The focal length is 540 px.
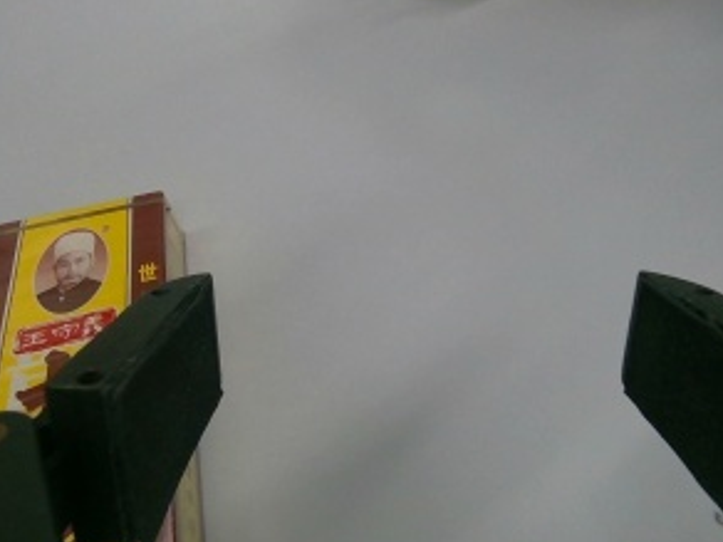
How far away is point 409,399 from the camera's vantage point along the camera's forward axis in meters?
0.16

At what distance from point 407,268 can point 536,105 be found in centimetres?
10.7

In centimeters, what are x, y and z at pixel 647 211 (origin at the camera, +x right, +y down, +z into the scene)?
(10.6, -2.2, 19.9)

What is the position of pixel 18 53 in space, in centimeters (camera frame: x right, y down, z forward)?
(-18.2, -11.6, 28.5)

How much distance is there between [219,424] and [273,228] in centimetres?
7.6

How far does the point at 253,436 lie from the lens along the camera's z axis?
157mm

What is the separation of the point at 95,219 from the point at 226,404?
0.252 ft

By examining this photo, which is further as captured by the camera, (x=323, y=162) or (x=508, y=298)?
(x=323, y=162)

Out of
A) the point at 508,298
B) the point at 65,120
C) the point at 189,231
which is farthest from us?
the point at 65,120

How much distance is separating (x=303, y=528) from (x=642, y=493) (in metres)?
0.09

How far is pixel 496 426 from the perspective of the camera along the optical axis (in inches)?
6.09

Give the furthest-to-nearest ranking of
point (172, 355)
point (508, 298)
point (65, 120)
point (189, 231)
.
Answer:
point (65, 120) → point (189, 231) → point (508, 298) → point (172, 355)

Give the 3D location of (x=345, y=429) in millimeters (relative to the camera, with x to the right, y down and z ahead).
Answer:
(-5, 46, 157)

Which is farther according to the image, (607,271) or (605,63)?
(605,63)

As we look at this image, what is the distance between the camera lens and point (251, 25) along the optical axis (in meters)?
0.29

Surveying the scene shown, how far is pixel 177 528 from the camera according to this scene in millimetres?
126

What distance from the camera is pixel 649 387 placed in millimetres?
90

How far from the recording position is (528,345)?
169 mm

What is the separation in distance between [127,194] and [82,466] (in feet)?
0.57

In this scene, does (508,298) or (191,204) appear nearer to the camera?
(508,298)

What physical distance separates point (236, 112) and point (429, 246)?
0.379 ft

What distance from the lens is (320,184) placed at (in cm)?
21.6

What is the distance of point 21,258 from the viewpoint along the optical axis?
0.17 metres
